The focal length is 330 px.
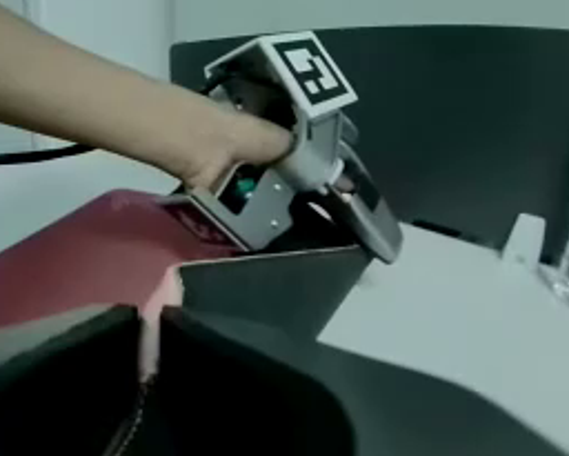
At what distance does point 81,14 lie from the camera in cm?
61.1

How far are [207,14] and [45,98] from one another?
75.5cm

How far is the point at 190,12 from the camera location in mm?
763

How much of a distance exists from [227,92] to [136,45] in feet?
2.483

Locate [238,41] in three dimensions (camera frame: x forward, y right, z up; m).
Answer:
(0.516, -0.060, 0.313)

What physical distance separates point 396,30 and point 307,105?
279mm

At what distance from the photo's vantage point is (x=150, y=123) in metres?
0.183

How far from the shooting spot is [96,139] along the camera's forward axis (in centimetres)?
17.6

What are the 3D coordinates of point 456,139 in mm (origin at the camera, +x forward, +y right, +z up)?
(404, 209, 94)

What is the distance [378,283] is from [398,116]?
0.688ft

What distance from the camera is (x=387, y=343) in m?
0.285

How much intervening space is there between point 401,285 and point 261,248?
21.1 cm

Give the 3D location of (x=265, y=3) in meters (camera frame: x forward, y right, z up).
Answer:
(0.654, -0.009, 0.488)

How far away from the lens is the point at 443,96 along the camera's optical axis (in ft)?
1.294

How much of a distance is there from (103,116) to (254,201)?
0.104 meters

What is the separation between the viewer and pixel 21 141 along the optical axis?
0.625 meters

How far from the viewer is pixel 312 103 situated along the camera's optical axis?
0.683ft

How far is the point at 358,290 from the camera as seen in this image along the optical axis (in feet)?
1.140
